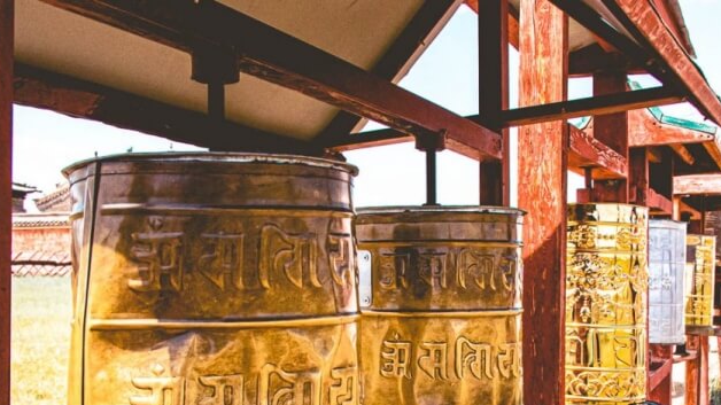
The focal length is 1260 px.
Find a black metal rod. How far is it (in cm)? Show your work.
Location: (431, 177)
Edge pixels: (431, 148), (431, 204)
Size in the image = 204 - 148 = 56 px
Physical size ~ 10.9 cm
Distance = focal length * physical size / size in the image = 1260 * 10.9 / 56 = 245.2 cm
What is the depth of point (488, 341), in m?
2.370
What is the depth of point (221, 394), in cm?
191.9
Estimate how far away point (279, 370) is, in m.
1.944
